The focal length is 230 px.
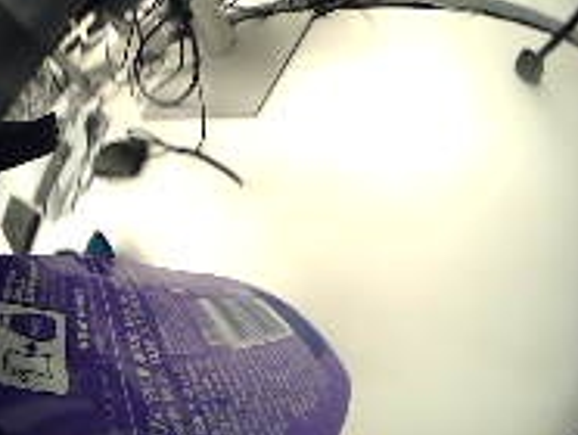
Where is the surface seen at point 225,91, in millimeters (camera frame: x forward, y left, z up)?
(254, 75, 155)

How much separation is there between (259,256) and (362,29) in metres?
0.298

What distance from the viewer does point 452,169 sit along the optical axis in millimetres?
164

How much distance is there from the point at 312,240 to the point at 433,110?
6.24 inches

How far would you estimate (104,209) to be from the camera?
0.273 metres

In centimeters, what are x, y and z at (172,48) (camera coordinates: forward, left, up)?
(34.6, 22.0, 33.2)

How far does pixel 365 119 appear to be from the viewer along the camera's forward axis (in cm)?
19.9

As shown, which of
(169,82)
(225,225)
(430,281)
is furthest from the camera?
(169,82)

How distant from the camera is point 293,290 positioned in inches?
6.81

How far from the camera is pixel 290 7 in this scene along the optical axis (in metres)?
0.277

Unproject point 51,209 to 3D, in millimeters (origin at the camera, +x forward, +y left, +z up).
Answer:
(313, 458, -4)

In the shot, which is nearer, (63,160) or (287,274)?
(287,274)

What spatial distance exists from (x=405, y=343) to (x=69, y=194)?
52.3 centimetres

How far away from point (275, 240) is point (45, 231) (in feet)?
1.624

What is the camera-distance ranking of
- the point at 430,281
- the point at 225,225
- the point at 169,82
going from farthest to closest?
the point at 169,82
the point at 225,225
the point at 430,281

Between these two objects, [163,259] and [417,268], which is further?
[163,259]

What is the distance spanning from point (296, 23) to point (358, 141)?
8.76 inches

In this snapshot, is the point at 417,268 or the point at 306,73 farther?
the point at 306,73

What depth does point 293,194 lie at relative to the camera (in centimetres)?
19.6

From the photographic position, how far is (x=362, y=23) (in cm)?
24.2

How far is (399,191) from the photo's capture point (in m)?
0.173

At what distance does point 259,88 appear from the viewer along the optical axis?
240 mm
